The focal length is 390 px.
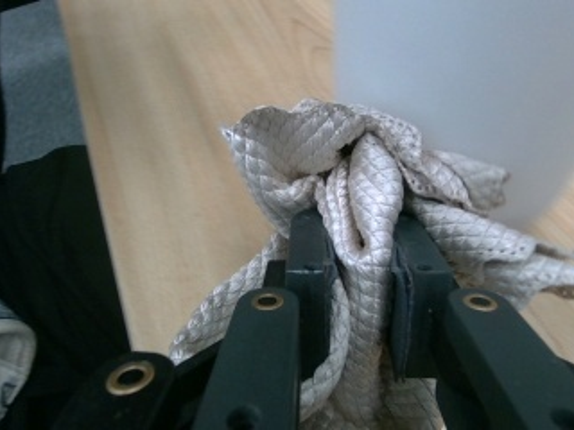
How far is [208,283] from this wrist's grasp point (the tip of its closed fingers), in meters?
0.064

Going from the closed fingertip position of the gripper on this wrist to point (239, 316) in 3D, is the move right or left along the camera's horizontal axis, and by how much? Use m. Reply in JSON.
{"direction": "left", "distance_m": 0.026}

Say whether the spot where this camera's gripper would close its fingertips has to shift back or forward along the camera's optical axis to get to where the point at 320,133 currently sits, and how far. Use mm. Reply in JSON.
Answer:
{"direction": "back", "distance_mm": 20}

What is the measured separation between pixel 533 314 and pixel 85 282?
0.732ft

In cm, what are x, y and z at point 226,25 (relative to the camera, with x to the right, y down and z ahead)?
(-3.6, -11.5, 23.9)

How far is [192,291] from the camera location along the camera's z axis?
0.490ft

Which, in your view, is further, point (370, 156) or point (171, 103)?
point (171, 103)

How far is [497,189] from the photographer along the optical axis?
0.091 metres

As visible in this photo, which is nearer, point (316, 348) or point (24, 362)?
point (316, 348)

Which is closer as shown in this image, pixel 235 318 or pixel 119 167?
pixel 235 318

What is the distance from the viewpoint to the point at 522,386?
0.048 meters

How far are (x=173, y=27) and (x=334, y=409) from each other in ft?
0.780

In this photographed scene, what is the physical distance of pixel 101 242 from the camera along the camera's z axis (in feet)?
0.768

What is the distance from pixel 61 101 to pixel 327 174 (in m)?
1.285

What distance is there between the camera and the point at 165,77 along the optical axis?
0.720 ft

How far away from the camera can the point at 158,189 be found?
0.584 ft

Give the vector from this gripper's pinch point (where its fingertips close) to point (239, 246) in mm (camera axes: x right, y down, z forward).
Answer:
(-36, 6, 45)

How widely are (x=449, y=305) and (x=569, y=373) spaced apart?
0.020 m

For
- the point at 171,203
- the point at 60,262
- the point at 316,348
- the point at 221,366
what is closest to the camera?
the point at 221,366

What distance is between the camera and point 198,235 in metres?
0.162

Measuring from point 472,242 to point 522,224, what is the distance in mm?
75

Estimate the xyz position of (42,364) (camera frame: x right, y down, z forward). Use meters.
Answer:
(-0.128, 0.079, 0.215)

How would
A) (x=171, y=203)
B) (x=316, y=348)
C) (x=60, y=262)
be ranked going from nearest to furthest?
1. (x=316, y=348)
2. (x=171, y=203)
3. (x=60, y=262)

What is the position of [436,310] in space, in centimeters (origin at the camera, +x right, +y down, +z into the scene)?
(2.8, 1.8, 7.2)

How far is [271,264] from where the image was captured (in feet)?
0.300

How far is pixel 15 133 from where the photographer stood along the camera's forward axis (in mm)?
1118

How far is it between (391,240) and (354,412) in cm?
4.0
